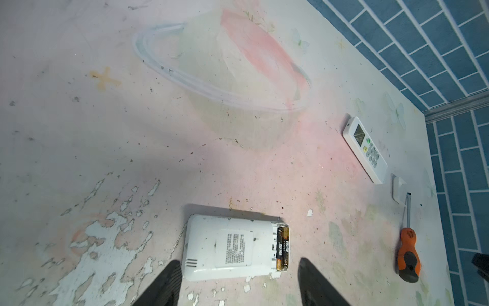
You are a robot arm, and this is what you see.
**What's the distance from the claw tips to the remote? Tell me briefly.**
The remote is 0.083 m away.

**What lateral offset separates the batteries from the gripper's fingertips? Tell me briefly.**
Looks like 0.057 m to the right.

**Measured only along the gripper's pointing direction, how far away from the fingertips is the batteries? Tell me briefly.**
Estimated 0.084 m.

